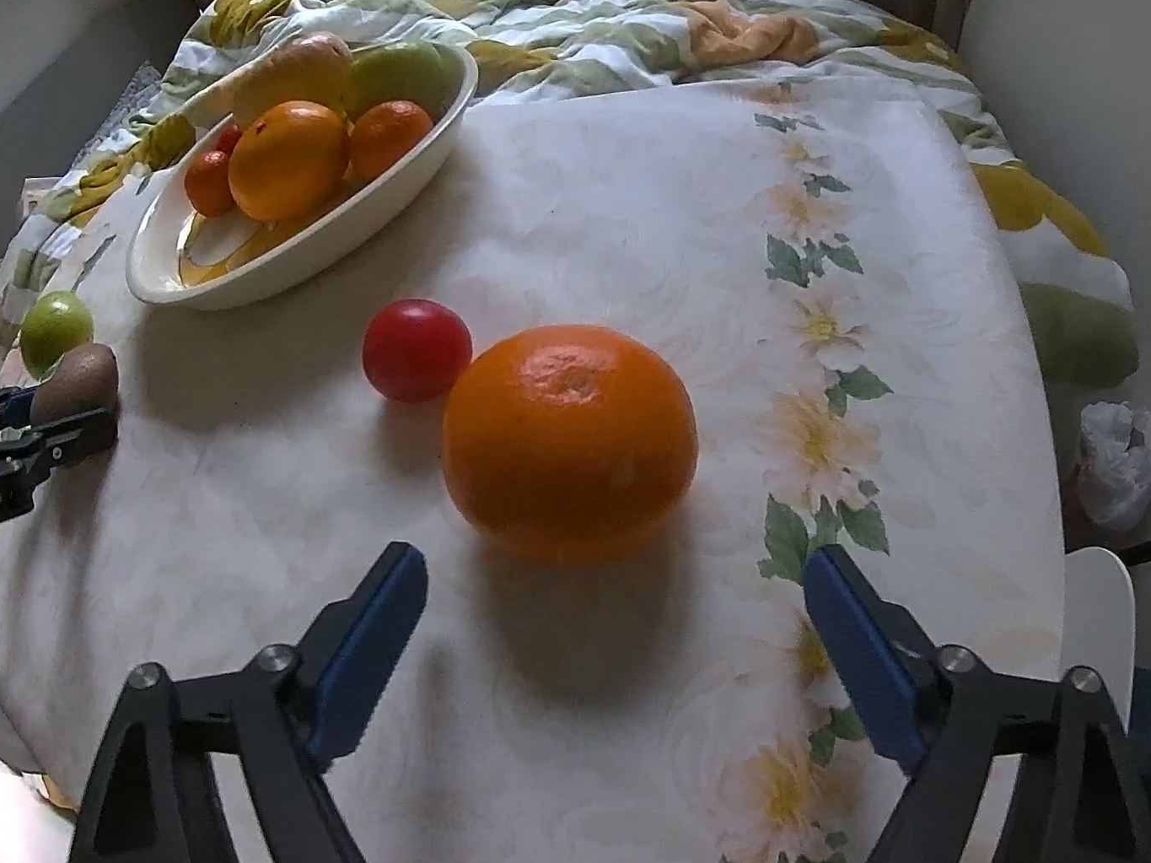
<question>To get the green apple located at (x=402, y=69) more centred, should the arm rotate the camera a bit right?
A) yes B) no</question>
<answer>B)</answer>
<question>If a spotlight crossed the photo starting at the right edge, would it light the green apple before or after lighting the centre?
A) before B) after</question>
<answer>B)</answer>
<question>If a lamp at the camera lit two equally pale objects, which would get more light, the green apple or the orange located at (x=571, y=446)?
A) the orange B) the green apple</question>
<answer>A)</answer>
